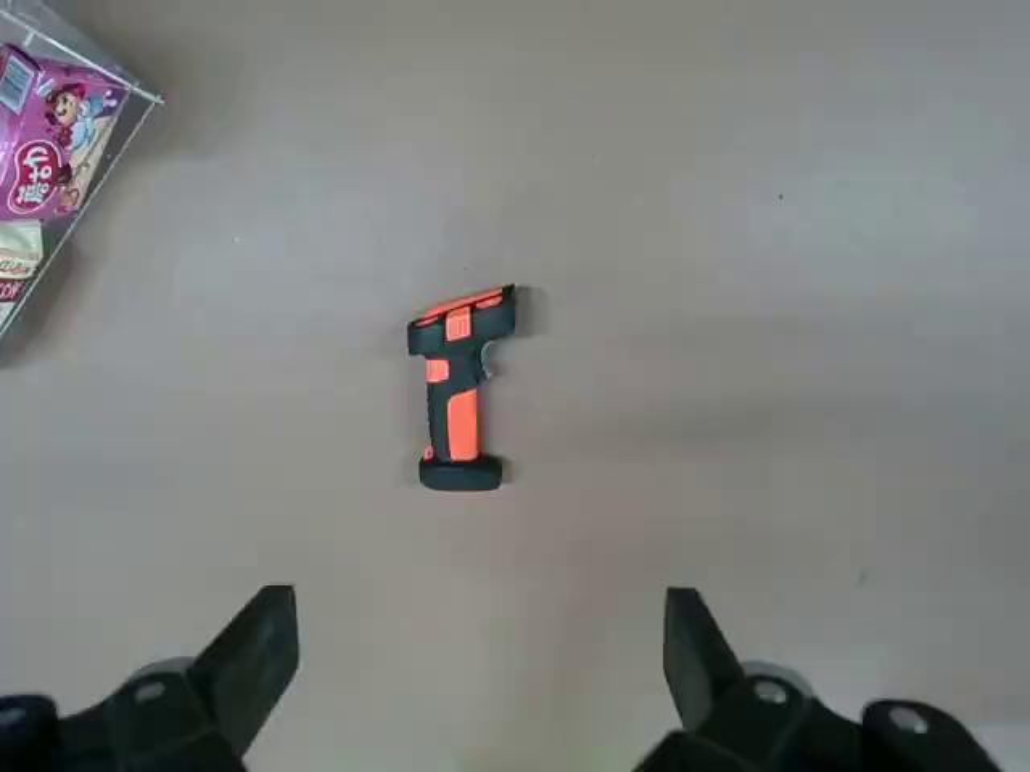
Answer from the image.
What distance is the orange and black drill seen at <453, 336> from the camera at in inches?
21.5 inches

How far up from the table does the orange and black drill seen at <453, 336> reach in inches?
2.3 inches

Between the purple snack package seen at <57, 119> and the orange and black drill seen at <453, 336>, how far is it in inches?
15.5 inches

